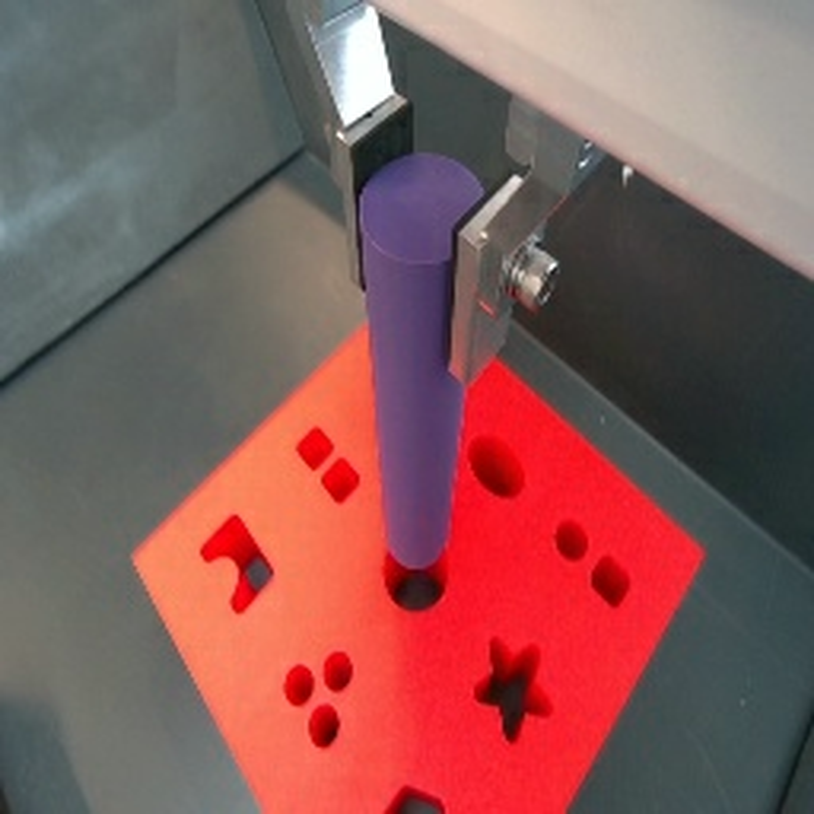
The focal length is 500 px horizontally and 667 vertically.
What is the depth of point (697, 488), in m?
0.336
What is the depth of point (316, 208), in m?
0.479
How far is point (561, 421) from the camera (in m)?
0.308
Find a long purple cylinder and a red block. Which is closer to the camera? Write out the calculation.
Long purple cylinder: at (411, 211), depth ≈ 12.4 cm
Red block: at (558, 580), depth ≈ 26.5 cm
Depths: 12.4 < 26.5
Closer: long purple cylinder
